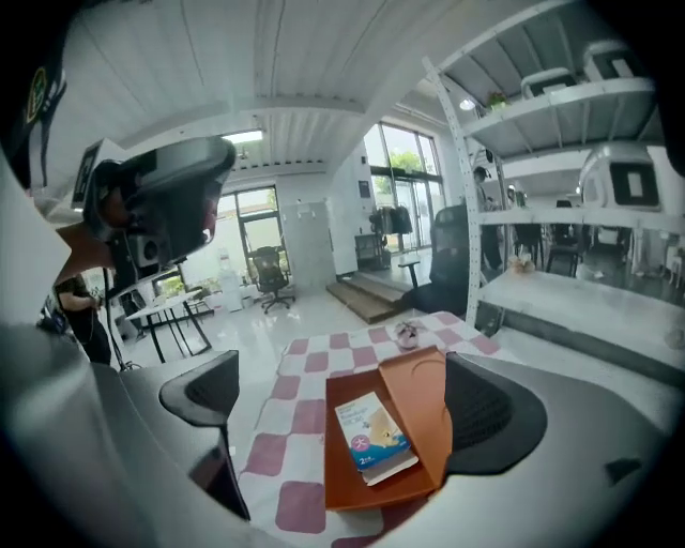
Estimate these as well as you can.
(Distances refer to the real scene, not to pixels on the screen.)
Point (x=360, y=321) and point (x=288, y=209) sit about 1.46 metres from each other.
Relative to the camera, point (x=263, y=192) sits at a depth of 1.76 metres.
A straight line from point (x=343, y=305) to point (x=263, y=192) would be 1.65 metres long.
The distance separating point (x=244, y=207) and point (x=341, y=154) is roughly 1.30 metres.
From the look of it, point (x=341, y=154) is 1.49 metres from the camera.
